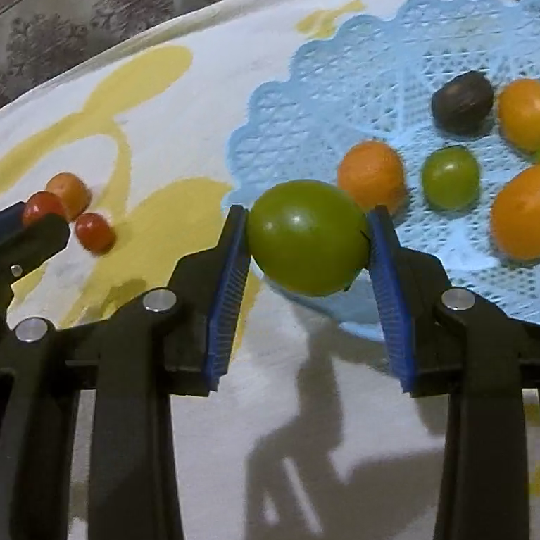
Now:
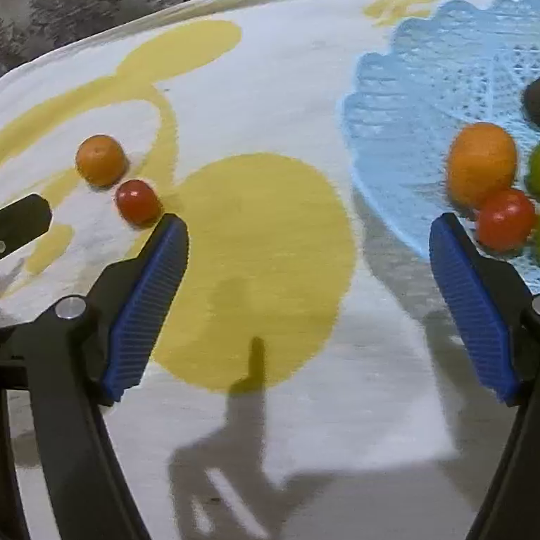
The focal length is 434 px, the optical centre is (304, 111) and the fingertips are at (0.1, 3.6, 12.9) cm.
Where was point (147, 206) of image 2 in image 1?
[101, 235]
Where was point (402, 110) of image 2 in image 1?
[303, 132]
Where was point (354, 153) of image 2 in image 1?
[238, 184]
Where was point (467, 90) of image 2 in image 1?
[375, 103]
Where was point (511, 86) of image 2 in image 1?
[422, 93]
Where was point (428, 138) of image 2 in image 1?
[332, 156]
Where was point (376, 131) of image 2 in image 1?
[271, 157]
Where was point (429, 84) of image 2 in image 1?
[334, 103]
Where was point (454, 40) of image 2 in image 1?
[360, 55]
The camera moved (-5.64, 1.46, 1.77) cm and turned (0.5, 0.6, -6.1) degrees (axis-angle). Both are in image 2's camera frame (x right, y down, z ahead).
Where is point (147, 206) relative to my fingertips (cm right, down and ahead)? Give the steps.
Same point in image 1: (101, 235)
Lens distortion: too large to triangulate
Depth ≈ 25.5 cm
Right of the camera ≈ -9.8 cm
Down from the camera ≈ 6.0 cm
From the fingertips = (right, down, depth) - fingertips = (-9.8, 6.0, 25.5) - (0.1, 3.6, 12.9) = (-9.9, 2.4, 12.6) cm
Between the fingers? no
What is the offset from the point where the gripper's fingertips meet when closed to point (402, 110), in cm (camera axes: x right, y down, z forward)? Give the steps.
Same point in image 1: (303, 132)
Lens distortion: small
With the camera's turn undone = (303, 132) rotated by (-0.5, -0.6, 6.1) degrees = (296, 135)
Disparity in x = 296 - 402 = -106 px
Pixels from centre = 296 - 304 = -8 px
Depth = (focal length × move right - pixels from centre × move ahead) / disparity = (434 × (-5.64) - (-8) × 1.77) / (-106) = (-2447.76 - (-14.16)) / (-106) = -2433.6 / (-106) = 23.0 cm
Right of the camera = (x - centre x) × depth / focal length = (402 - 304) × 23.0 / 434 = 5.2 cm
Down from the camera = (y - centre y) × depth / focal length = (110 - 111) × 23.0 / 434 = -0.1 cm
From the fingertips = (right, down, depth) - fingertips = (5.2, -0.1, 23.0) - (0.1, 3.6, 12.9) = (5.1, -3.7, 10.1) cm
Between the fingers? no
